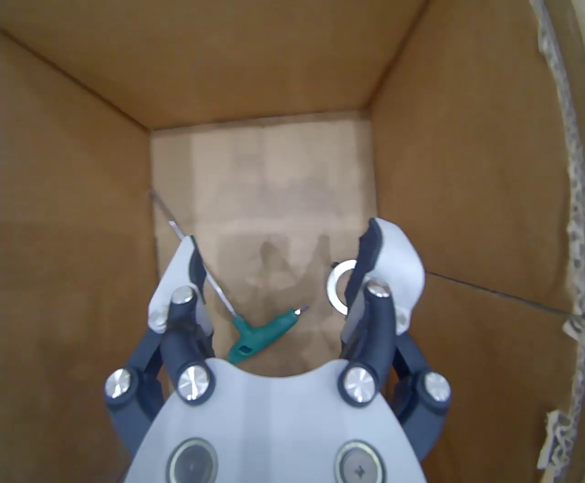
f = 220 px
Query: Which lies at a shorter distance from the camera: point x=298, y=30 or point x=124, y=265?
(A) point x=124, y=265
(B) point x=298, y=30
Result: B
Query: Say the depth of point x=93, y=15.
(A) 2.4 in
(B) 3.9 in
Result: B
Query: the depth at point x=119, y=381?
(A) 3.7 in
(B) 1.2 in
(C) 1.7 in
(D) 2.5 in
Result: D
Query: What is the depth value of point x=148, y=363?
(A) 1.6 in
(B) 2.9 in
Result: B
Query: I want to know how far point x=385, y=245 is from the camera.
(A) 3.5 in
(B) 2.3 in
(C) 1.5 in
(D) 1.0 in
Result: A
